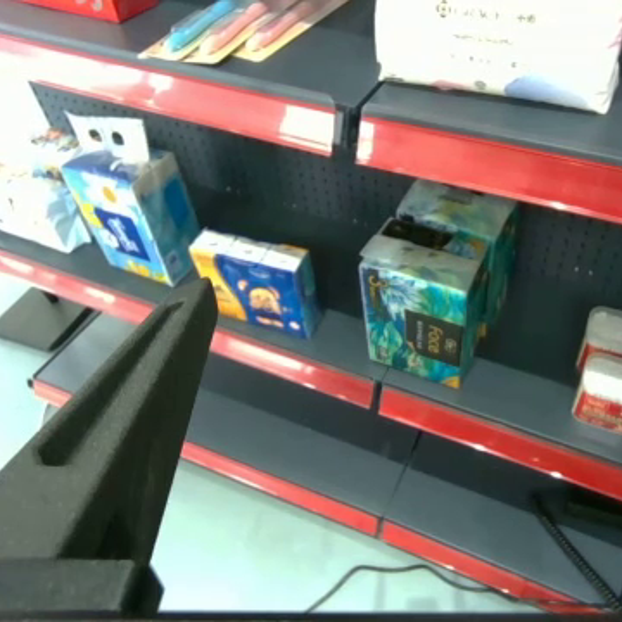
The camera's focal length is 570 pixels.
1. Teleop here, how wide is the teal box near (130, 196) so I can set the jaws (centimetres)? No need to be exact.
15
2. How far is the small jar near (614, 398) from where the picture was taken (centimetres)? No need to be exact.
66
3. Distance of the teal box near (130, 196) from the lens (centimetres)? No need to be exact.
73
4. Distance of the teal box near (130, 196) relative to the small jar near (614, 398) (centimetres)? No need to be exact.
65
